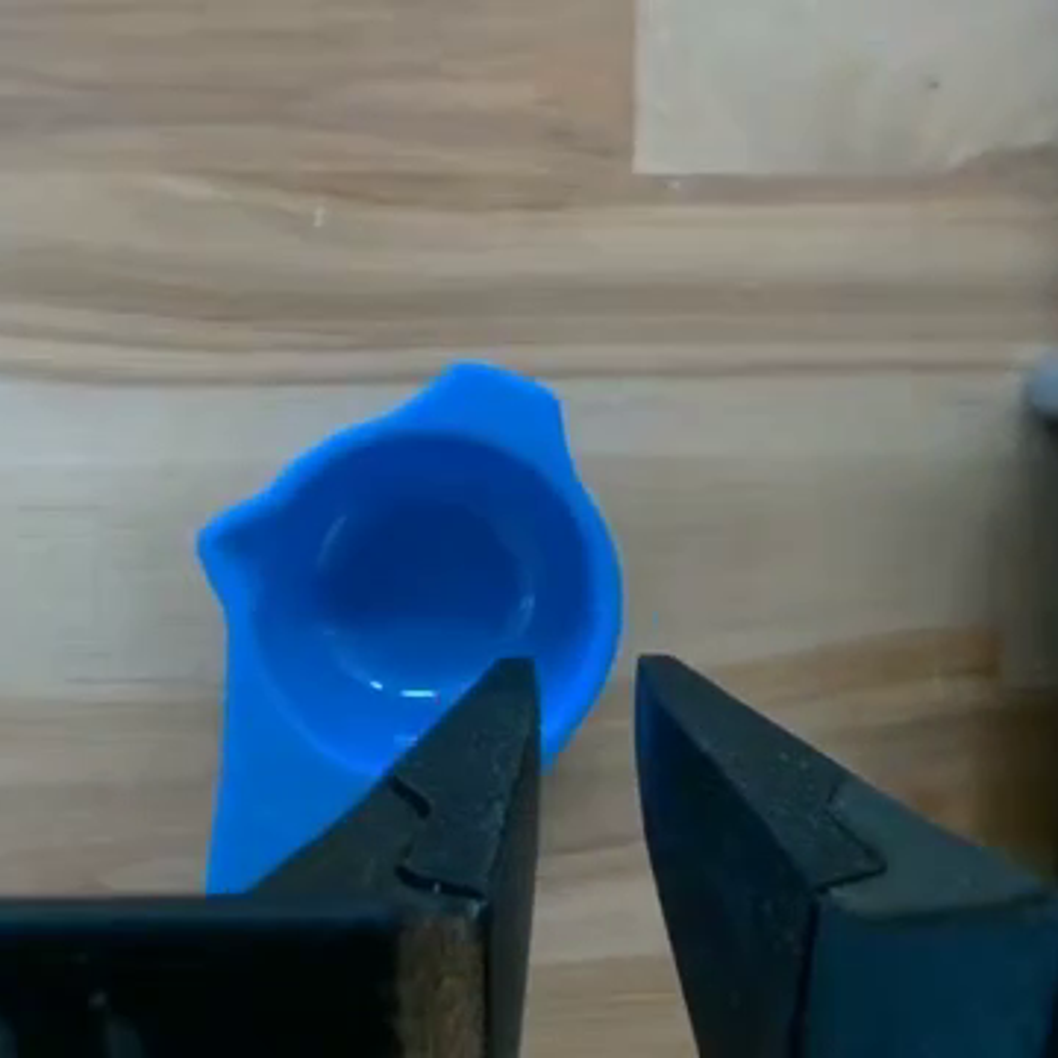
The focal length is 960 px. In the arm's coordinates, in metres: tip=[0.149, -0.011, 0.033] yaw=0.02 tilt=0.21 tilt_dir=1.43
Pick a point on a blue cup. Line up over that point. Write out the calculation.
Blue cup: pixel (415, 624)
Going straight down, the gripper lands at: (578, 640)
Offset right in the picture ≈ -0.023 m
Offset up in the picture ≈ -0.001 m
Picture right, in the arm's axes = (cos(yaw), sin(yaw)) = (cos(0.02), sin(0.02)) = (1.000, 0.020)
Picture up, in the arm's axes = (-sin(yaw), cos(yaw)) = (-0.020, 1.000)
Move = offset right × picture right + offset up × picture up = -0.023 × (1.000, 0.020) + (-0.001) × (-0.020, 1.000) = (-0.023, -0.001) m
Goal = tip + move = (0.149, -0.011) + (-0.023, -0.001) = (0.126, -0.012) m
Distance to move = √((-0.023)² + (-0.001)²) = 0.023 m
Lined up before moving (within 0.02 m)? 0.023 ≥ 0.02, so no
